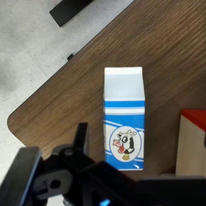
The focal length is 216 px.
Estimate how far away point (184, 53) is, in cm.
23.3
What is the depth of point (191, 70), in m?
0.238
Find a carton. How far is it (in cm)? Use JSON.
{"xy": [124, 126], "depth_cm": 20.6}
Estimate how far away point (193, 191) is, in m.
0.089
